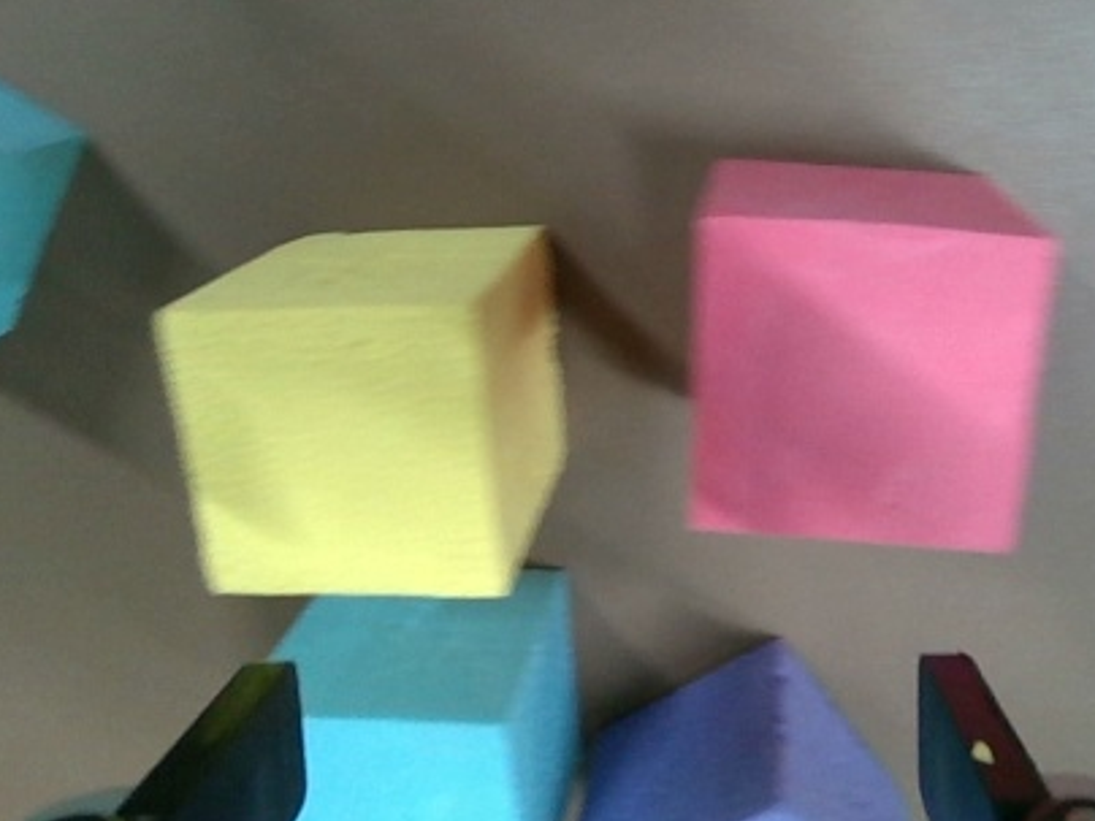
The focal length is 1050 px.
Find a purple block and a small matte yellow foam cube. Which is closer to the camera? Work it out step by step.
Purple block: at (744, 814), depth ≈ 21.8 cm
Small matte yellow foam cube: at (364, 380), depth ≈ 18.7 cm
Compare the depths: 18.7 < 21.8
Closer: small matte yellow foam cube
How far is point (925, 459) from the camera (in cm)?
18.7
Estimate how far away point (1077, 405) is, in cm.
24.1
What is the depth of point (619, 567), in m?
0.265
